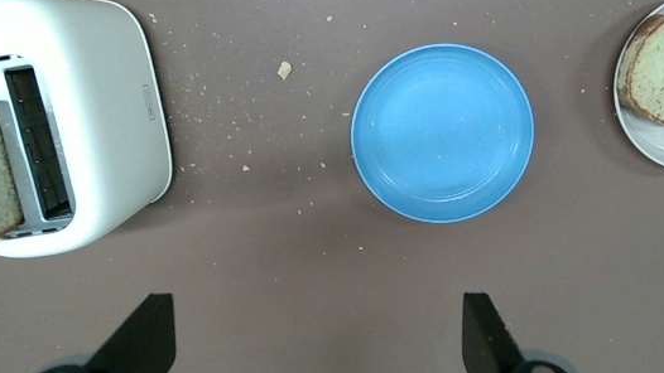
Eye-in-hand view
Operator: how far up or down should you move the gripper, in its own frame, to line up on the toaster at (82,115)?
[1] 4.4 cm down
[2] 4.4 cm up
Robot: [2]
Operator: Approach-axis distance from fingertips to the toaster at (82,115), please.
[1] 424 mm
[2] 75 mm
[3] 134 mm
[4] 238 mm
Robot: [4]
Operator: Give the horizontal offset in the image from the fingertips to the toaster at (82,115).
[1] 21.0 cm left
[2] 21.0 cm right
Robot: [1]
